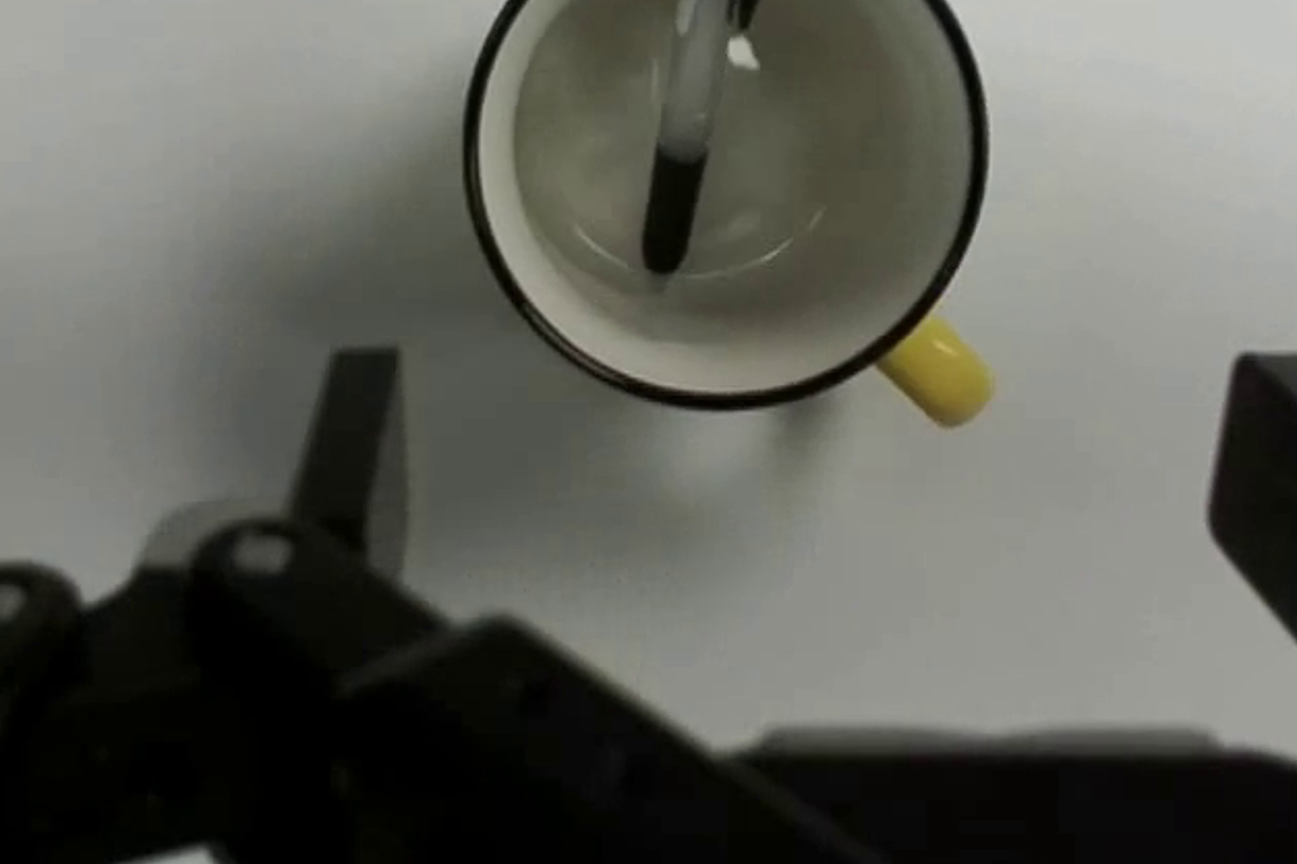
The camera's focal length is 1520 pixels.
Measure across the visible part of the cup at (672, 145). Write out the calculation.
Physical size ≈ 9.5 cm
Endpoints: (464, 131), (984, 167)
Size in pixels = √((984 − 464)² + (167 − 131)²) = 521 px
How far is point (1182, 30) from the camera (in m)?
0.357
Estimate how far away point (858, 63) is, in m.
0.315
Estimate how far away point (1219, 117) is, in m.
0.360
